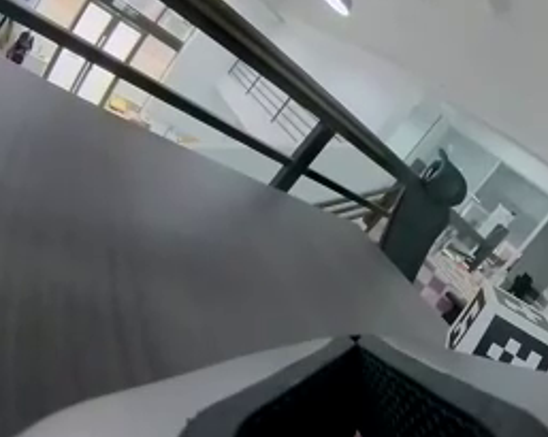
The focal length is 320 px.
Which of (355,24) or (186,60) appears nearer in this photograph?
(355,24)

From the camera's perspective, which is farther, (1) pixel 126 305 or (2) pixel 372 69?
(2) pixel 372 69

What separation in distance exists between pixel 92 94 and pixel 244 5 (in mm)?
3975

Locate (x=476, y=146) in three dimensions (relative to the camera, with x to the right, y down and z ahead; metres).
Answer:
(3.412, -1.199, 4.649)

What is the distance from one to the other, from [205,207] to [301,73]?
480 millimetres

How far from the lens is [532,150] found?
274.5cm

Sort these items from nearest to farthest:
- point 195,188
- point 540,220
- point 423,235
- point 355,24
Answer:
1. point 195,188
2. point 423,235
3. point 540,220
4. point 355,24

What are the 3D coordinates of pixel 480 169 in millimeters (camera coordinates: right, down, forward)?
(3387, -763, 4543)

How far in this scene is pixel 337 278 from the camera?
0.593 metres

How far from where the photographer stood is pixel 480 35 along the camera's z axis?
3370mm

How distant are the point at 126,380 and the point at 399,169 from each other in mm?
1166

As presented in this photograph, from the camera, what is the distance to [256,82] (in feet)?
21.391

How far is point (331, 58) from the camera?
5436mm

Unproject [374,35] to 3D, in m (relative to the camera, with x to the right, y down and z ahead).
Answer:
(1.583, -3.098, 4.680)

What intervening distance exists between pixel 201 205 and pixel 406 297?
52.5 cm

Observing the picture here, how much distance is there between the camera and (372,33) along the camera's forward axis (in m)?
4.714

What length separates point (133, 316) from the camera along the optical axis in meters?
0.271

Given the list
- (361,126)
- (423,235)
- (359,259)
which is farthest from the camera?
(423,235)

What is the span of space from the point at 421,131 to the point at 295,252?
5.246 meters

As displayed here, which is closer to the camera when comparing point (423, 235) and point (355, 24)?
point (423, 235)

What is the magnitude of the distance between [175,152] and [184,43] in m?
7.461

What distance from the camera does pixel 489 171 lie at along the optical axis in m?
4.443

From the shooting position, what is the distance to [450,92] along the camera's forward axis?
141.32 inches
